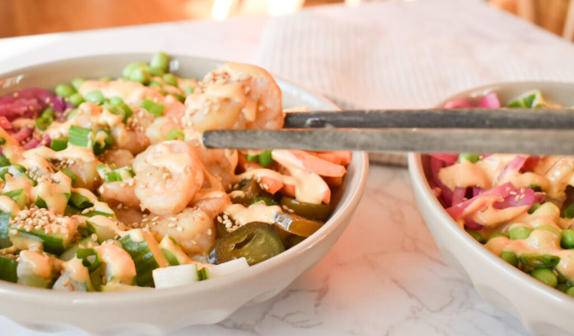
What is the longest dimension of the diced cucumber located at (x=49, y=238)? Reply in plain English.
Around 0.025 m, longest side.
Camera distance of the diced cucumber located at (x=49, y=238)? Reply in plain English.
That's 0.305 m.
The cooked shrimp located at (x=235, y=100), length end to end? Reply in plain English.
It's 0.043 m long.
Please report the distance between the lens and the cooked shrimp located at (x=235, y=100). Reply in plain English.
Roughly 0.338 m from the viewpoint.
